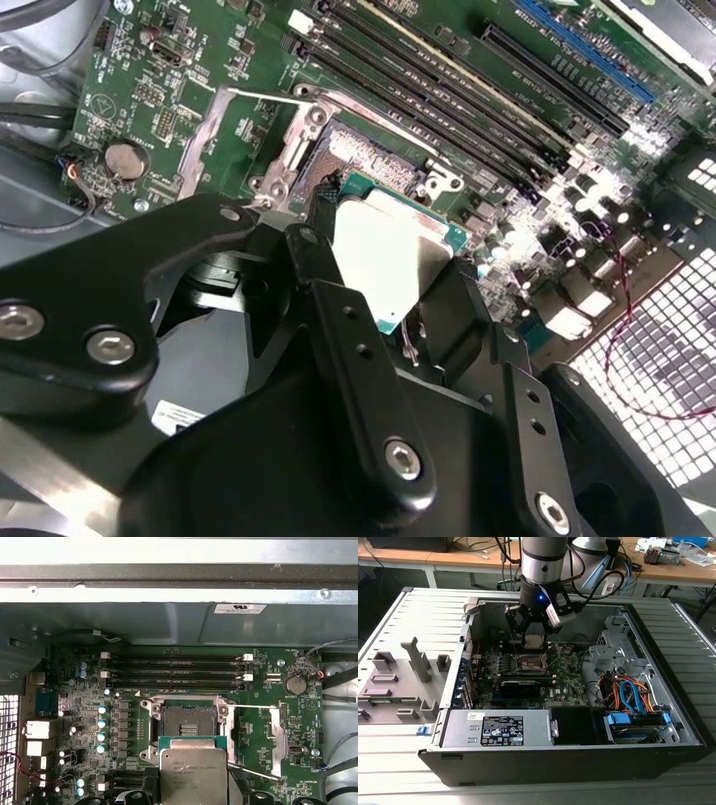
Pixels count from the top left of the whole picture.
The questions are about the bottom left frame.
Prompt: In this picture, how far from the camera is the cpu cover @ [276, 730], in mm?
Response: 249 millimetres

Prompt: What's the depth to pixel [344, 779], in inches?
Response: 10.0 inches

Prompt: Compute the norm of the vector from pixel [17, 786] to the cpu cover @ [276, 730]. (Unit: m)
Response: 0.262 metres

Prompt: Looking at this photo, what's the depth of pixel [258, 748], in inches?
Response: 9.8 inches

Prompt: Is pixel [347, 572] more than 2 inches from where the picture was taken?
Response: yes

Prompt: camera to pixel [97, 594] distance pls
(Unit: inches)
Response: 4.5 inches

